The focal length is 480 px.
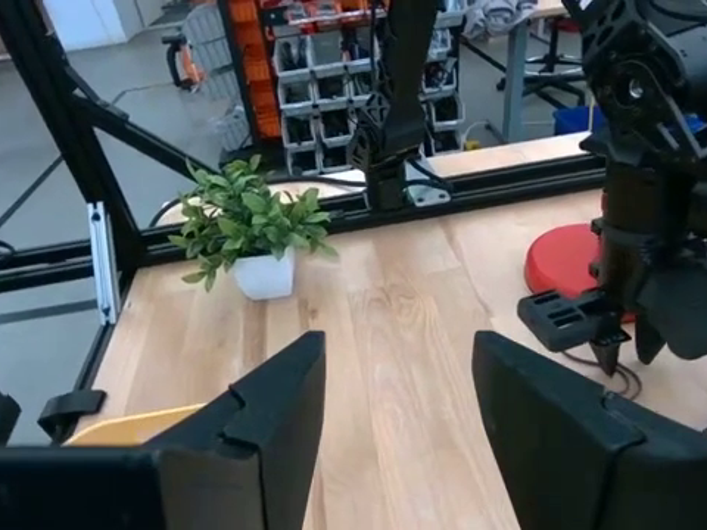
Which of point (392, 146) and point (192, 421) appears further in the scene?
point (392, 146)

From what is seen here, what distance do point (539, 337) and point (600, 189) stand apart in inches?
15.52

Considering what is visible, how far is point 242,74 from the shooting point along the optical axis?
2.335 m

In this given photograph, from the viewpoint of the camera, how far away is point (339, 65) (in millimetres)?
1980

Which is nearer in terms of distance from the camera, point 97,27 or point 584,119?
point 584,119

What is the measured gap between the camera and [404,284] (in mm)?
552

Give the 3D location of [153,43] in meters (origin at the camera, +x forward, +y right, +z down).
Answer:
(5.105, -2.150, -2.388)

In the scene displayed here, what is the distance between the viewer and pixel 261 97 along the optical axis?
7.839ft

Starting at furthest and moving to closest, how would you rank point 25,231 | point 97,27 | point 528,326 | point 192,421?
point 97,27
point 25,231
point 528,326
point 192,421

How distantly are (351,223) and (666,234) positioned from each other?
0.401 metres

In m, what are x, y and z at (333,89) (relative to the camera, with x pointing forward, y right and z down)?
(2.063, -0.086, -0.761)

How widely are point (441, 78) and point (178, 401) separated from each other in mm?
1945

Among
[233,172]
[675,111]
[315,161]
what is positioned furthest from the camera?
[315,161]

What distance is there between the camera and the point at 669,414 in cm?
38.3

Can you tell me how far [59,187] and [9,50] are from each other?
266.3cm

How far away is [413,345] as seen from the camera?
47.8cm

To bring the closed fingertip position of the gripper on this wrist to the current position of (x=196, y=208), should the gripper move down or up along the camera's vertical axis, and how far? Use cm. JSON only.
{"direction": "up", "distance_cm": 7.9}

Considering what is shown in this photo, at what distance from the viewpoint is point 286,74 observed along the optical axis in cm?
202.6

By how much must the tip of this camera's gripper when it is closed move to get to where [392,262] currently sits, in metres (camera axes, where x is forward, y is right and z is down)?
(0.478, 0.038, -0.022)

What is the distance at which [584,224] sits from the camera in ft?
1.826

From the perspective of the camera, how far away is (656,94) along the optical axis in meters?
0.267

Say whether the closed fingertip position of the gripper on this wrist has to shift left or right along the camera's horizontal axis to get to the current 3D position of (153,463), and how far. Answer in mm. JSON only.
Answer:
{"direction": "left", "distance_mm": 25}

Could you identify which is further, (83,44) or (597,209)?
(83,44)

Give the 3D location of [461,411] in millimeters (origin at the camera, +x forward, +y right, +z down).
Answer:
(409, 93, 126)

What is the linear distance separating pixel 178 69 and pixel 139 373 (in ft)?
13.038

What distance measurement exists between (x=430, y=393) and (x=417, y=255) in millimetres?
208

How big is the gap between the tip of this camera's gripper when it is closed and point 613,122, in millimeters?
262
